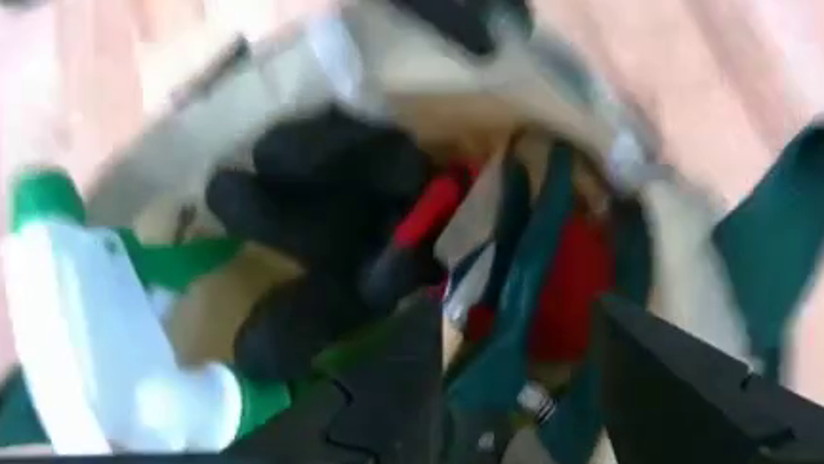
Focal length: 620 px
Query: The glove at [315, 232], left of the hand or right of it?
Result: left
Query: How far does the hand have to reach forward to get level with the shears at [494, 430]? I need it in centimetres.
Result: 5.3
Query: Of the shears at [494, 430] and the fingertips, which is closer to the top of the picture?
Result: the fingertips
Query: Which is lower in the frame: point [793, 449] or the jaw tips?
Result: point [793, 449]
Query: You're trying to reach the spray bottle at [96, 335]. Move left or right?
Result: left
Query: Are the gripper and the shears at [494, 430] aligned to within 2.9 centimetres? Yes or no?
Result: no
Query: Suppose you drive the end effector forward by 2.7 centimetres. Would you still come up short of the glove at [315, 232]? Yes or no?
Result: yes
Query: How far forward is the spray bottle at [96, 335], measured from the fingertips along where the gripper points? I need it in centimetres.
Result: 1.4
